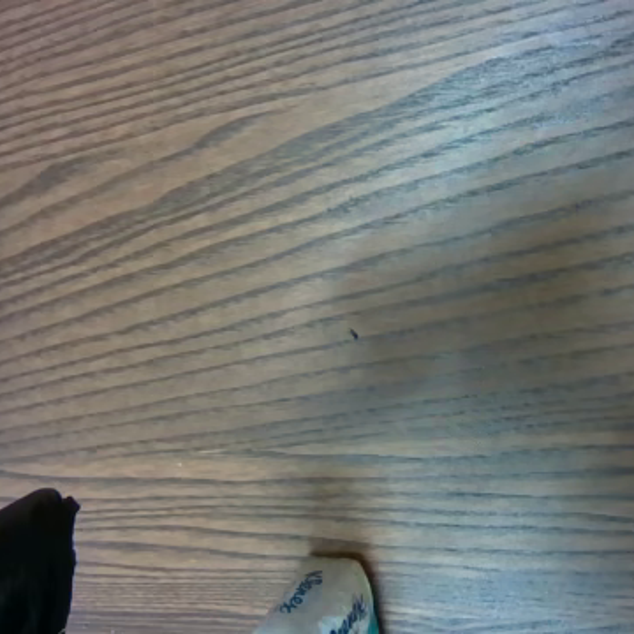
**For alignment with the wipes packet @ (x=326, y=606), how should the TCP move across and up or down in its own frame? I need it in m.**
0.016 metres left; 0.098 metres down.

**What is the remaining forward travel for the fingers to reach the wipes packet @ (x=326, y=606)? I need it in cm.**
6.2 centimetres.

